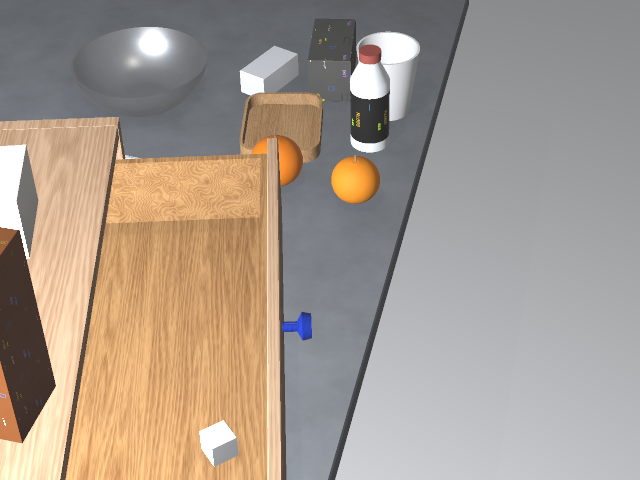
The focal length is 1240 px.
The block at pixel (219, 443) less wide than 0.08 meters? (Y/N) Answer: Y
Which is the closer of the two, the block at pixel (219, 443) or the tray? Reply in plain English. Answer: Closer: the block
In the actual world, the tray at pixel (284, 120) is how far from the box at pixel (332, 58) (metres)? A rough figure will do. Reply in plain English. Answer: I'd say 0.1 meters.
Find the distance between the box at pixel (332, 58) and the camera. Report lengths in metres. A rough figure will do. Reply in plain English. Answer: I'd estimate 1.8 meters.
